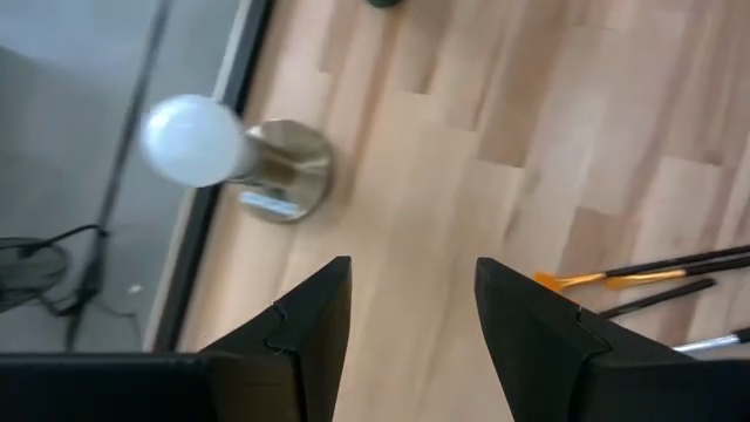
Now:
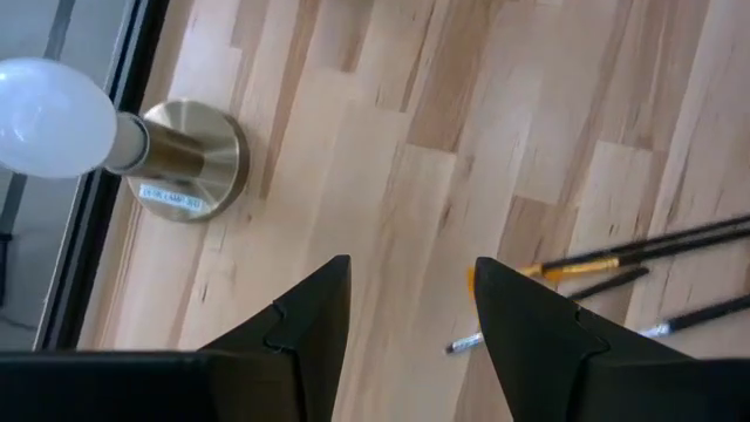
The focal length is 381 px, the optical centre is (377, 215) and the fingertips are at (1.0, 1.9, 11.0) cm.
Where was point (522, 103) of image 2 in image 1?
[587, 123]
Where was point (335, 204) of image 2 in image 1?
[409, 212]
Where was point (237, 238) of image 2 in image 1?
[322, 239]
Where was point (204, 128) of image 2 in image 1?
[298, 143]
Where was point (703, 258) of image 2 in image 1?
out of view
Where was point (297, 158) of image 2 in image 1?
[376, 170]
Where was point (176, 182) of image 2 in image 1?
[272, 189]
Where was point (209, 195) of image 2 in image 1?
[299, 201]
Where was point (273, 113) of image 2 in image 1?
[356, 129]
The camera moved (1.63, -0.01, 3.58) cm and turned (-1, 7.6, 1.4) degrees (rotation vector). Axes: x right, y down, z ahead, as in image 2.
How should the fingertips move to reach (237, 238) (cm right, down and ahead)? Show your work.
Match in image 1: (322, 239)
Lens distortion: small
Without the rotation = (322, 239) rotated by (1, -7.6, -1.4) degrees = (270, 235)
Parallax in x = 270 - 237 = 33 px
Pixels from centre = 270 - 377 = -107 px
Depth = (focal length · move right - pixels from centre · move ahead) / parallax = (381 · 1.63 - (-107) · 3.58) / 33 = (621.03 - (-383.06)) / 33 = 1004.09 / 33 = 30.4 cm
Right of the camera = (x - centre x) · depth / focal length = (237 - 377) · 30.4 / 381 = -11.2 cm
Down from the camera = (y - centre y) · depth / focal length = (238 - 215) · 30.4 / 381 = 1.8 cm
From the fingertips = (right, down, depth) - fingertips = (-11.2, 1.8, 30.4) - (1.0, 1.9, 11.0) = (-12.2, -0.1, 19.4) cm
Between the fingers? no
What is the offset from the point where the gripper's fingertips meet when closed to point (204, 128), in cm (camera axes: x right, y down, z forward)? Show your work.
Match in image 1: (298, 143)
Lens distortion: small
Without the rotation = (298, 143) rotated by (1, -7.6, -1.4) degrees = (241, 136)
Parallax in x = 241 - 204 = 37 px
Pixels from centre = 241 - 377 = -136 px
Depth = (focal length · move right - pixels from centre · move ahead) / parallax = (381 · 1.63 - (-136) · 3.58) / 37 = (621.03 - (-486.88)) / 37 = 1107.91 / 37 = 29.9 cm
Right of the camera = (x - centre x) · depth / focal length = (204 - 377) · 29.9 / 381 = -13.6 cm
Down from the camera = (y - centre y) · depth / focal length = (128 - 215) · 29.9 / 381 = -6.8 cm
From the fingertips = (right, down, depth) - fingertips = (-13.6, -6.8, 29.9) - (1.0, 1.9, 11.0) = (-14.6, -8.7, 18.9) cm
Between the fingers? no
